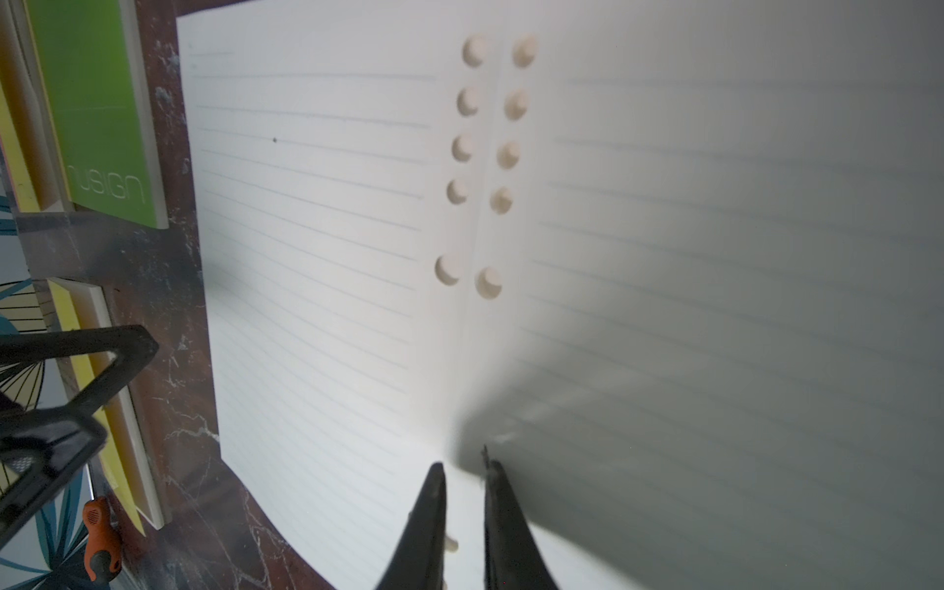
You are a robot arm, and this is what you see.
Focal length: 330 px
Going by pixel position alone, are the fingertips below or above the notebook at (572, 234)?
Below
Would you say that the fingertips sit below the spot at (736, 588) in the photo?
No
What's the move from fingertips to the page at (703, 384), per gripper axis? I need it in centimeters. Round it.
Right by 5 centimetres, up by 4 centimetres, back by 1 centimetre
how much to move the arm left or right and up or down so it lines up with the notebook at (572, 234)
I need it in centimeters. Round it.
Right by 2 centimetres, up by 7 centimetres
